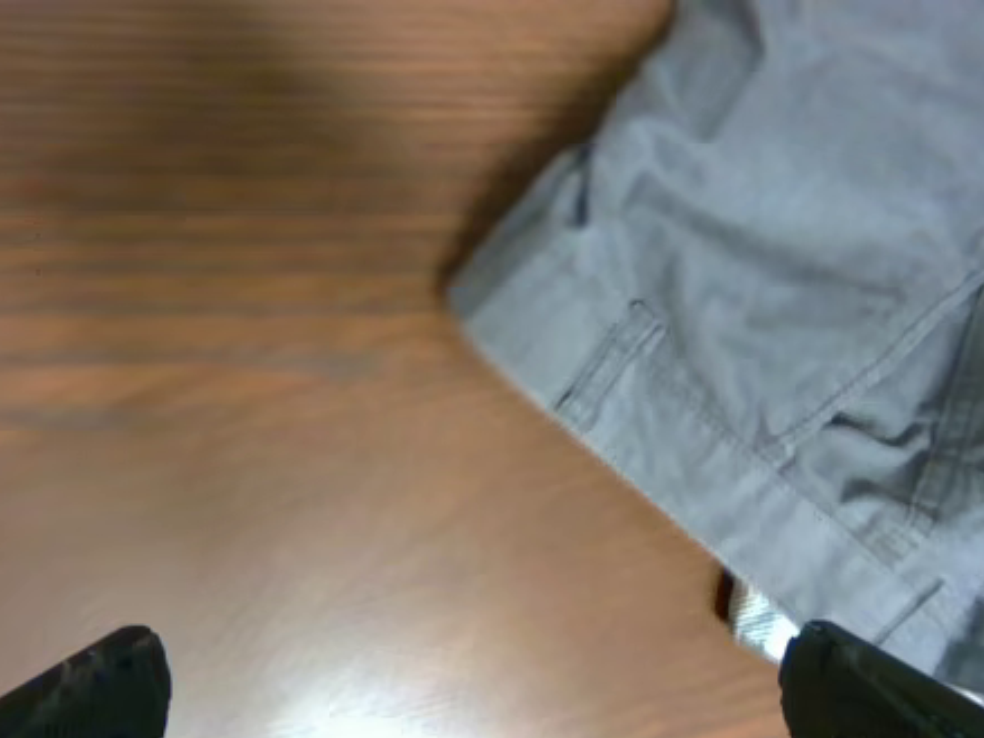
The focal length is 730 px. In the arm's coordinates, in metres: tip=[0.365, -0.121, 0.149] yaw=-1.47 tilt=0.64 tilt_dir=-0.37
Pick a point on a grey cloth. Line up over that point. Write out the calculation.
Grey cloth: at (828, 290)
Spot straight below the gripper: (323, 550)
Offset right in the picture ≈ 0.192 m
Offset up in the picture ≈ 0.100 m
Picture right, in the arm's axes = (cos(yaw), sin(yaw)) = (cos(-1.47), sin(-1.47)) = (0.101, -0.995)
Picture up, in the arm's axes = (-sin(yaw), cos(yaw)) = (0.995, 0.101)
Move = offset right · picture right + offset up · picture up = 0.192 · (0.101, -0.995) + 0.100 · (0.995, 0.101) = (0.119, -0.181) m
Target = tip + move = (0.365, -0.121) + (0.119, -0.181) = (0.484, -0.302) m
Distance to move = √(0.119² + (-0.181)²) = 0.217 m
Already lined up (within 0.02 m)? 0.217 ≥ 0.02, so no
